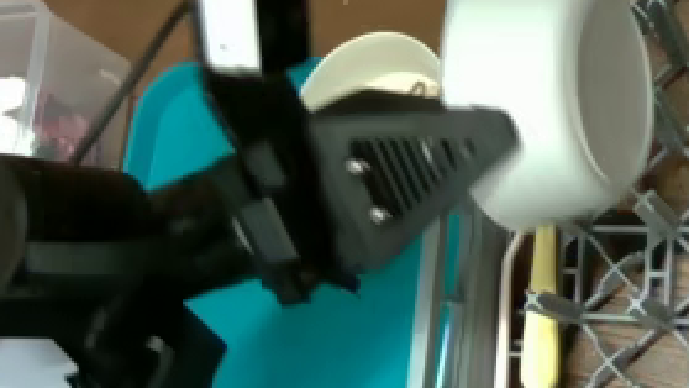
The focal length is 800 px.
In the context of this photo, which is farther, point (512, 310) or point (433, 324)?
point (512, 310)

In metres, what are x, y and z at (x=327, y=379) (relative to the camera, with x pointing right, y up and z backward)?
(-0.010, -0.124, -0.541)

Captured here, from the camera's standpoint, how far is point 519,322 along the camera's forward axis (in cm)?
45.0

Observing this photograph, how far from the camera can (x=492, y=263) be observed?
0.451 m

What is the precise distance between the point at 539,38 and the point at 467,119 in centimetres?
4.1

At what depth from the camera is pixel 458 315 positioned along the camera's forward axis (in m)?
0.431

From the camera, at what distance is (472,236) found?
1.451ft

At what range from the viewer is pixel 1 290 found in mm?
320

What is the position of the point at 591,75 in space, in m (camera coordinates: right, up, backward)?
(0.097, 0.047, -0.309)

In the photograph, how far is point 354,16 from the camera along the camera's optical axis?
61.3cm

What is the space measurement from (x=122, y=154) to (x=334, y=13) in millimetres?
212

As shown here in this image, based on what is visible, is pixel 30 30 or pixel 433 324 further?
pixel 30 30

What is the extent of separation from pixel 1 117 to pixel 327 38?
0.839 ft

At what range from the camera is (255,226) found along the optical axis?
32.4 cm

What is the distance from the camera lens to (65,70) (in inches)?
25.71

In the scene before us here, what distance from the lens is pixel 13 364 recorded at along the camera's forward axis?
0.363 metres

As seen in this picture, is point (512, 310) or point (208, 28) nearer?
point (208, 28)

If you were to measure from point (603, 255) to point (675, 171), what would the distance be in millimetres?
64

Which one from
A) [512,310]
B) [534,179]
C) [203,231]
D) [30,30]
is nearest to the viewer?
[534,179]

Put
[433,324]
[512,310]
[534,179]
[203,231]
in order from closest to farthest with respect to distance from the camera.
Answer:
1. [534,179]
2. [203,231]
3. [433,324]
4. [512,310]

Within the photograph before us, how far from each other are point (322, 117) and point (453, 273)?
0.508 feet

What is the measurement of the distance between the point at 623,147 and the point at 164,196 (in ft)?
0.660

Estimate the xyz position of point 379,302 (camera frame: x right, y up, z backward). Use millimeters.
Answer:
(24, -72, -534)
